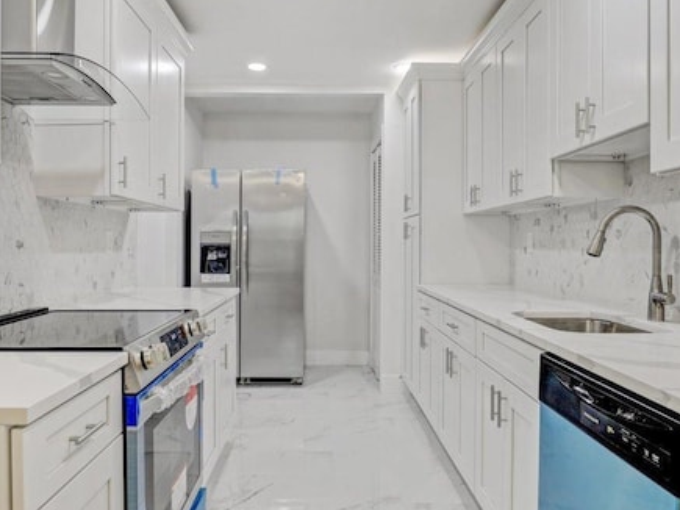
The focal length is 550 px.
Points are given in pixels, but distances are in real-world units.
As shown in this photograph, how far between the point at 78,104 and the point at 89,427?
4.32ft

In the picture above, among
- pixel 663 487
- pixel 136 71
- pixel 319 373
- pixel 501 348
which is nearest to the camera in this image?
pixel 663 487

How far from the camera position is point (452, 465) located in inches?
118

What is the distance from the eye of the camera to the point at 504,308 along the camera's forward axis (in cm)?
243

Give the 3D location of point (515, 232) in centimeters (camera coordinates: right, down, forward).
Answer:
(117, -15, 372)

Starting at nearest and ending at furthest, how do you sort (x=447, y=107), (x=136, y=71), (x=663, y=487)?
(x=663, y=487) < (x=136, y=71) < (x=447, y=107)

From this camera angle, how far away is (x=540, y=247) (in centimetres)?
328

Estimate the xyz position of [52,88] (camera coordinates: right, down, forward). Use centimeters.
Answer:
(-98, -57, 184)

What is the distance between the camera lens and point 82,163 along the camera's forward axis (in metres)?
2.21

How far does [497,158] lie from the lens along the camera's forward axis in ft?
10.2

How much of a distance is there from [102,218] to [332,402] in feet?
7.12

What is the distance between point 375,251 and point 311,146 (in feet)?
4.13

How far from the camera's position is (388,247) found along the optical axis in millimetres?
4522

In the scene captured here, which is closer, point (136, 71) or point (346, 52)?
point (136, 71)

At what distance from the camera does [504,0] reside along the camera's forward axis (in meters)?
3.00

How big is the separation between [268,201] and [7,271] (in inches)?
109

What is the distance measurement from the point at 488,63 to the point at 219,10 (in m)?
1.59

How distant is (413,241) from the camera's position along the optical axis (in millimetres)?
4017

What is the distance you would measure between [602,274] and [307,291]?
10.5ft

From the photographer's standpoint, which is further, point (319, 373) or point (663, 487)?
point (319, 373)

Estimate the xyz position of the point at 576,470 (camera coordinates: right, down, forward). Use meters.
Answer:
(0.59, 0.54, 1.41)

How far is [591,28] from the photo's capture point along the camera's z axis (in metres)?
2.05
